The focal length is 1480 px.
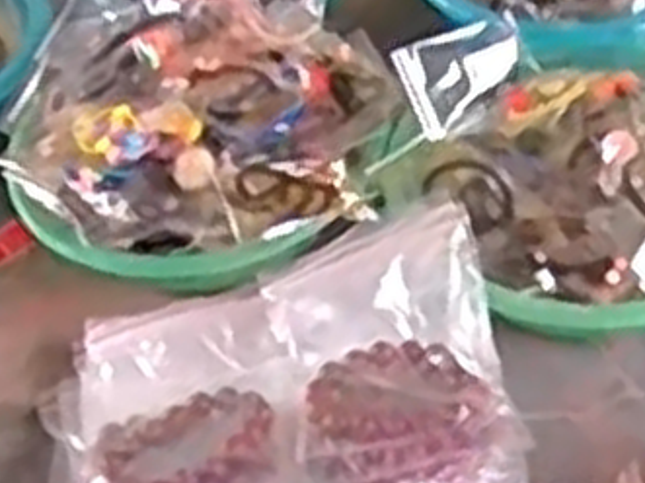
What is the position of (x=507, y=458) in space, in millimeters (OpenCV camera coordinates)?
(95, 111, 765)

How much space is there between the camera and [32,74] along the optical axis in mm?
981

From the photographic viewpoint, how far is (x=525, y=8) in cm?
98.2

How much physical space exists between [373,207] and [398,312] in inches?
2.95

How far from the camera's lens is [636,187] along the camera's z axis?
0.874m

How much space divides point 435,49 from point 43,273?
0.292m

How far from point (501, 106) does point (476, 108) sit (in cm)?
1.6

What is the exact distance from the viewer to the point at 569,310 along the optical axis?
0.830 m

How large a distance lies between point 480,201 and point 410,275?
7.7 centimetres

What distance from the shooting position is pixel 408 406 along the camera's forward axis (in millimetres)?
764

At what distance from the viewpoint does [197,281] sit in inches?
34.34

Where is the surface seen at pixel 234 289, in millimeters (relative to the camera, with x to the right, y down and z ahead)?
(-51, 27, 864)

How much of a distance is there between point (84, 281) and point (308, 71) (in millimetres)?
195

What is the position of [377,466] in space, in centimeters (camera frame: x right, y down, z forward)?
(2.8, 11.3, 75.1)

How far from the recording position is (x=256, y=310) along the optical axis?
853 millimetres

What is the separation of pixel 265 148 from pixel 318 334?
0.406 ft

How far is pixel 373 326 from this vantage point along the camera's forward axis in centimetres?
81.8

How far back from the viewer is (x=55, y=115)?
3.104 ft
